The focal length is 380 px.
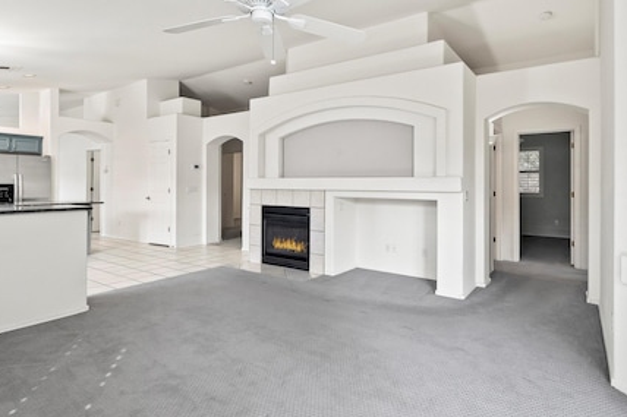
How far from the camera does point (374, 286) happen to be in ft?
15.1

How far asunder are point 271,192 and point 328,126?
1330 millimetres

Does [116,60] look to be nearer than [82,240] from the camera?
No

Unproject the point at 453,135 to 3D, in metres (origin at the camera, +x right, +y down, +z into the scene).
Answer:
(1.55, -0.82, 4.03)

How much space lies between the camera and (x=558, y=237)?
8.66 metres

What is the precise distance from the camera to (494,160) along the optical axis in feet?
18.9

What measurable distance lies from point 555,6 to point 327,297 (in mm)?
4232

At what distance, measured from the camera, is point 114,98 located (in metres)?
8.85

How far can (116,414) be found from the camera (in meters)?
2.21

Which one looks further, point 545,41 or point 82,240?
point 545,41

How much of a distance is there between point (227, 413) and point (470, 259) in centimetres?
318

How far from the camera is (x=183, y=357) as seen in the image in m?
2.88

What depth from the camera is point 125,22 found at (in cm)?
492

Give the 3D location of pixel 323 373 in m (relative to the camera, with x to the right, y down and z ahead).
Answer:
(0.08, 1.06, 2.59)

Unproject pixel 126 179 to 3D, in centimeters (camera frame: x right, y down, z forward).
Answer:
(-408, -70, 871)

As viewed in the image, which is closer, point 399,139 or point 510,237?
point 399,139

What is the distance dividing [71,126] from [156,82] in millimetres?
2105

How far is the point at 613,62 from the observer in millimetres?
2262

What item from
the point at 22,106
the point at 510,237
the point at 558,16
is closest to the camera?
the point at 558,16

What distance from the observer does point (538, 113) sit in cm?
543

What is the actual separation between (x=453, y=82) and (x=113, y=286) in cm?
463

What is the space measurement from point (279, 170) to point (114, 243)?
450 cm

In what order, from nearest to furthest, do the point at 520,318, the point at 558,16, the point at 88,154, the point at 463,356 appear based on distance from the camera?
the point at 463,356 → the point at 520,318 → the point at 558,16 → the point at 88,154
